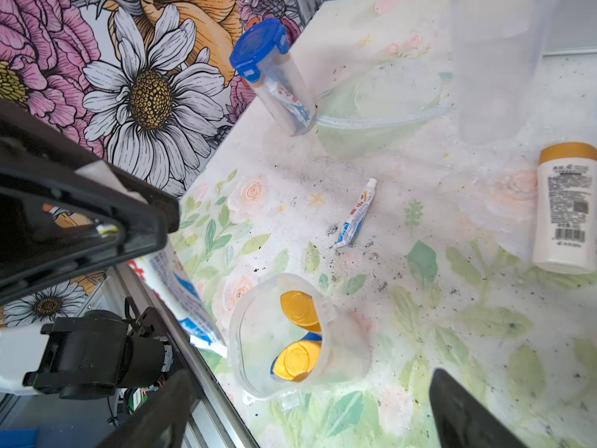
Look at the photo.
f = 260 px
The estimated depth of pixel <421, 280> from the camera is 11.0 in.
The camera is separated from pixel <222, 397> by 13.3 in.
The distance from the camera to pixel <358, 273> is 12.4 in.
In camera coordinates, pixel <195, 117> has a depth of 23.9 in.
